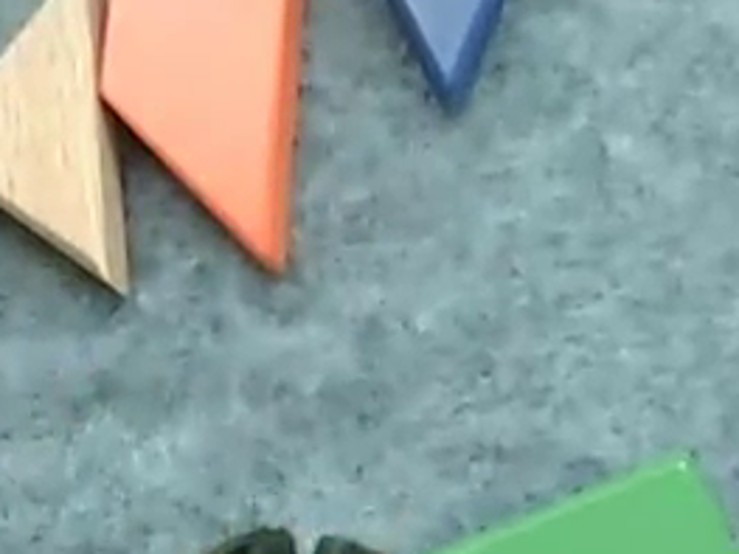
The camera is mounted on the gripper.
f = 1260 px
1. what depth is pixel (554,386) at
Tell me briefly.
Roughly 6.0 inches from the viewpoint.
2. Need to know the nearer one: pixel (706,499) or pixel (18,324). Tell me briefly.
Looks like pixel (706,499).
3. camera to pixel (729,338) distance pls
Tell me briefly.
About 6.0 inches from the camera.
